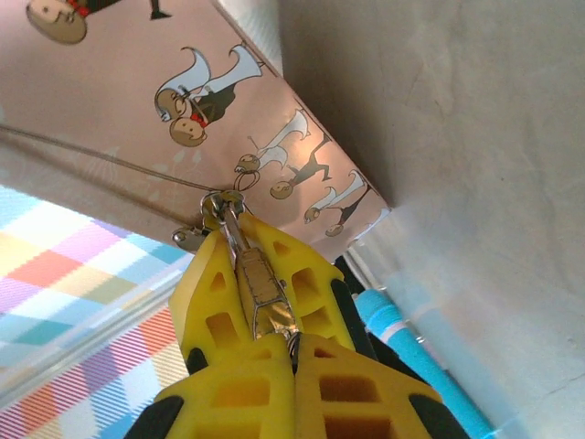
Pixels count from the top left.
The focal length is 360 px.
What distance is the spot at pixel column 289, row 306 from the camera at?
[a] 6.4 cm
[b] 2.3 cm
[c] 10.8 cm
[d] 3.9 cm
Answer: [c]
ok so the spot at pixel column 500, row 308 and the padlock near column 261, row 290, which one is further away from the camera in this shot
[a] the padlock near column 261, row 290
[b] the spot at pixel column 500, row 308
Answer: [b]
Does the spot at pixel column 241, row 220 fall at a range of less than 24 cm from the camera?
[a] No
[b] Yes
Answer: [b]
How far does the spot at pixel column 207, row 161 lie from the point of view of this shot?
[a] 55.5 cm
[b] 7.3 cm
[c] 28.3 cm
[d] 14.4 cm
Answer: [d]
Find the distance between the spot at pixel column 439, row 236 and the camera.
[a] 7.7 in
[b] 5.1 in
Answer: [a]
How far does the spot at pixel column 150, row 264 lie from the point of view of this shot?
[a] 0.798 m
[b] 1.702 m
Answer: [a]
